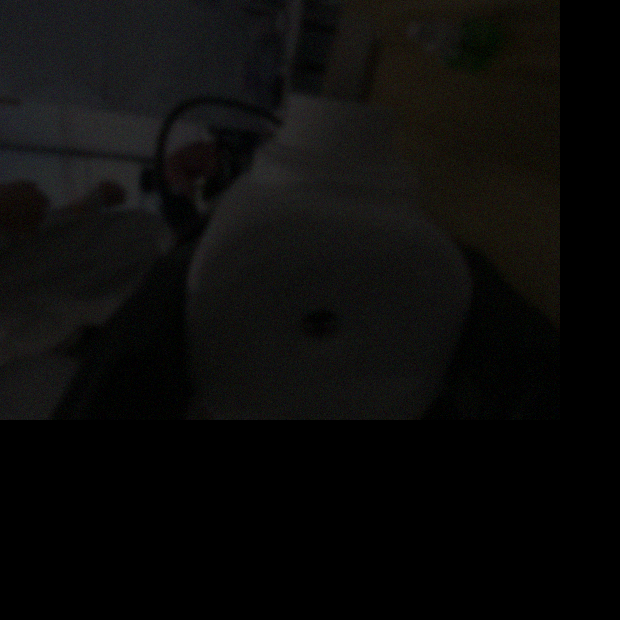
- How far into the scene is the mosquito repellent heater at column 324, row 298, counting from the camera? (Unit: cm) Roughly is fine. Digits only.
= 7
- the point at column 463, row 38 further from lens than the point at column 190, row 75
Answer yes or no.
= No.
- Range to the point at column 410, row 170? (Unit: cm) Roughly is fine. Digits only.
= 7
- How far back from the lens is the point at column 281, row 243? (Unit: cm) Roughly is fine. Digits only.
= 6
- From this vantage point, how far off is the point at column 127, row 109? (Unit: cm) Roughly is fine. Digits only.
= 128
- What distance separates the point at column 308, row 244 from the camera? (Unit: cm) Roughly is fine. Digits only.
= 6
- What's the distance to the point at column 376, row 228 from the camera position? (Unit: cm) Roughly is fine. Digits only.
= 6
